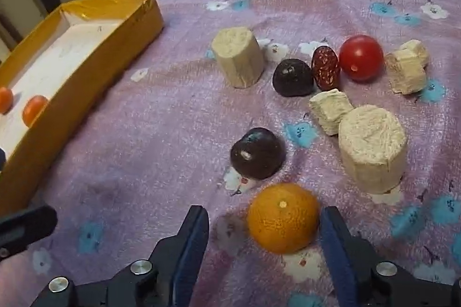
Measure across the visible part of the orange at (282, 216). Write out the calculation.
True span ≈ 3.2 cm
Endpoints: (278, 254), (286, 182)
Apparent span = √((286 - 278)² + (254 - 182)²) = 72 px
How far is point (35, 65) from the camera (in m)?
0.319
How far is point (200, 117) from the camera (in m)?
0.192
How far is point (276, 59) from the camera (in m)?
0.205
